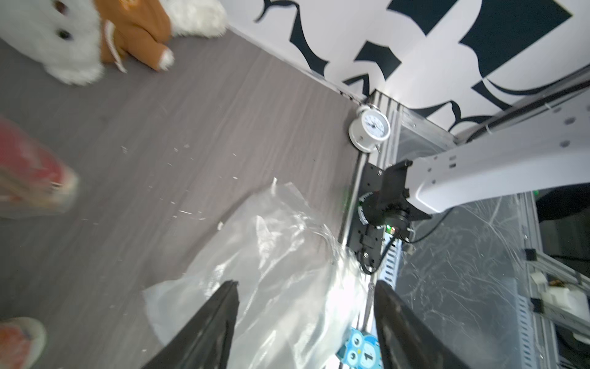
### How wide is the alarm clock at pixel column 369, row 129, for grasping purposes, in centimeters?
9.4

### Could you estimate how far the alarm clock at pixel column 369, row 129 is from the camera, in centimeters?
45.9

